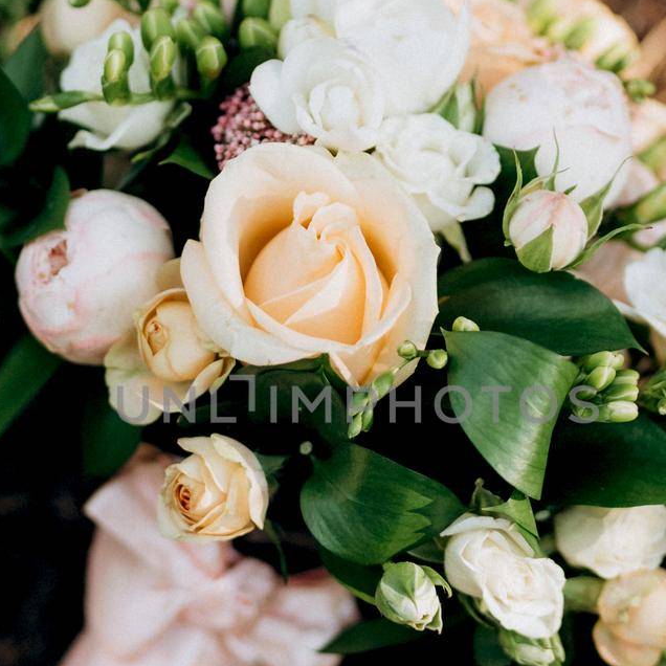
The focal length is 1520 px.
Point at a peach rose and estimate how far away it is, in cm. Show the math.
Pixel: (312, 261)
Edge pixels: (202, 223), (433, 304)
Size in the image = √((433 - 202)² + (304 - 223)²) = 245 px
Actual size ≈ 5.7 cm
Distance = focal length × actual size / size in the image = 1520 × 5.7 / 245 = 35.4 cm
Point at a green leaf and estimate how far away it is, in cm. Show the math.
Pixel: (535, 307)
Edge pixels: (441, 282), (636, 336)
Size in the image = √((636 - 441)² + (336 - 282)²) = 202 px
Actual size ≈ 5.0 cm
Distance = focal length × actual size / size in the image = 1520 × 5.0 / 202 = 37.6 cm
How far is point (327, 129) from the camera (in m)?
0.367
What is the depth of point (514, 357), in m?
0.366
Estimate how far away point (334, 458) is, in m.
0.381
